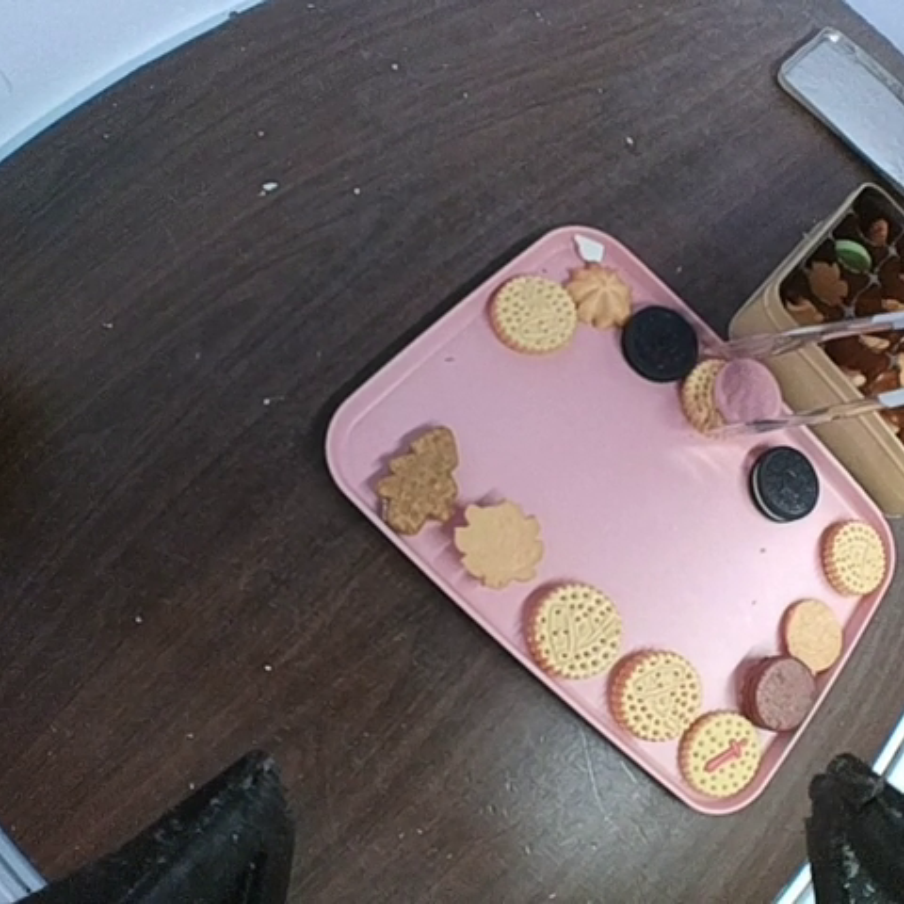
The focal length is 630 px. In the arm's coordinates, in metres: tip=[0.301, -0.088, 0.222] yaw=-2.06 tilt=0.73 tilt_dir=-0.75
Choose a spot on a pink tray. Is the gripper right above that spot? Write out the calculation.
Pink tray: at (643, 507)
Going straight down, the gripper lands at: (449, 697)
Error right in the image ≈ 0.101 m
Error up in the image ≈ 0.101 m
Image right, in the arm's axes = (cos(yaw), sin(yaw)) = (cos(-2.06), sin(-2.06)) = (-0.470, -0.883)
Image up, in the arm's axes = (-sin(yaw), cos(yaw)) = (0.883, -0.470)
Move = error right · image right + error up · image up = 0.101 · (-0.470, -0.883) + 0.101 · (0.883, -0.470) = (0.042, -0.137) m
New position = tip + move = (0.301, -0.088) + (0.042, -0.137) = (0.343, -0.225) m
Length of the move = √(0.042² + (-0.137)²) = 0.143 m
Lined up (within 0.02 m)? 0.143 ≥ 0.02, so no
